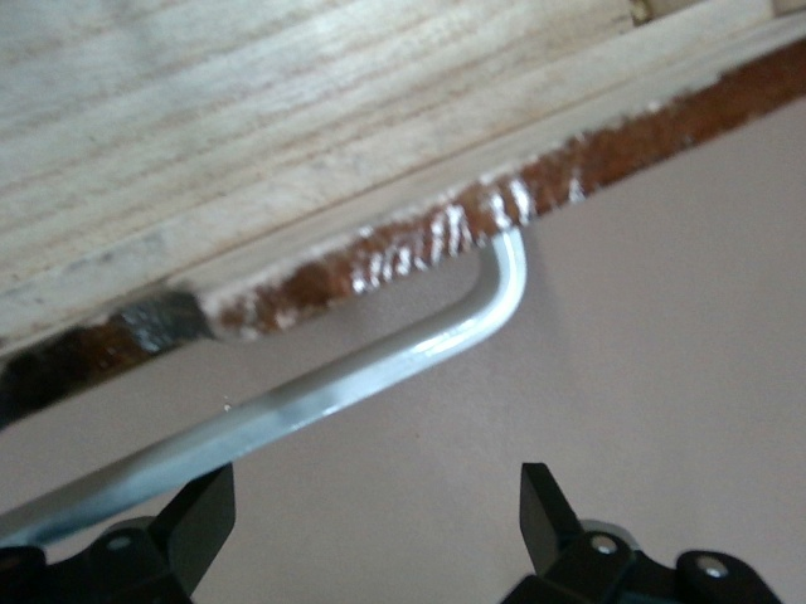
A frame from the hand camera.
Q: At what distance from the camera does the white handle at x=379, y=378 appear? A rough figure will do. Tell me briefly.
A: About 13 cm.
